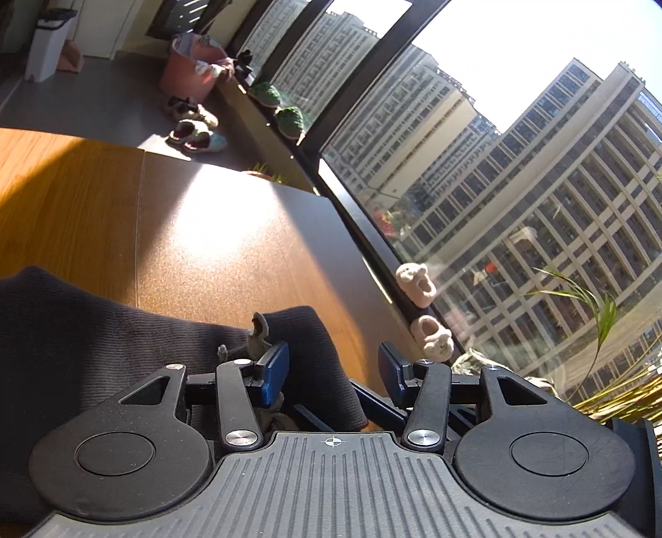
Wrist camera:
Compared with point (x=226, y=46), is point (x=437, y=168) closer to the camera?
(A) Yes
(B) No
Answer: A
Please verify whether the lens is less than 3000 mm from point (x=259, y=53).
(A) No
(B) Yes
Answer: B
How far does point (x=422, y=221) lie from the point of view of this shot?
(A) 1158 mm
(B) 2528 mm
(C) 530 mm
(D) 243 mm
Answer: A
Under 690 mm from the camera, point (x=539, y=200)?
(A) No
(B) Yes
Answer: A
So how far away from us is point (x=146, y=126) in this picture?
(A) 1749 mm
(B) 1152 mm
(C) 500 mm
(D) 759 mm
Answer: B
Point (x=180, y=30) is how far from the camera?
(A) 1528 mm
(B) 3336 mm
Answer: A
